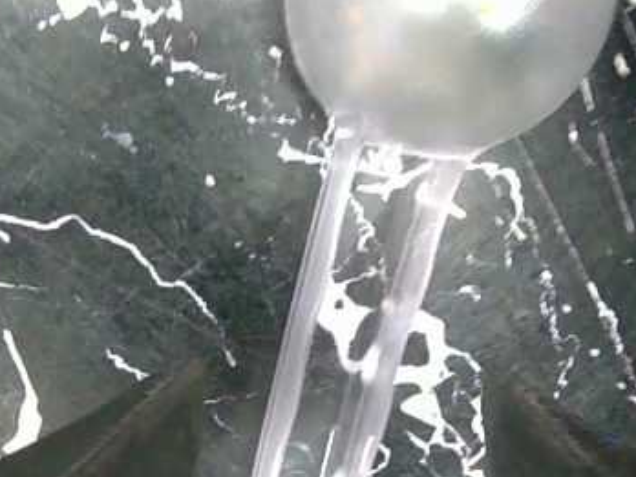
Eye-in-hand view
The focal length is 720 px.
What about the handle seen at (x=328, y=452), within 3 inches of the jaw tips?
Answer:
Yes.
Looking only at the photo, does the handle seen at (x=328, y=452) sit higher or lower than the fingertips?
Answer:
Lower.
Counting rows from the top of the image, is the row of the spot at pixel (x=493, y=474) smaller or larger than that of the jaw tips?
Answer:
Larger.
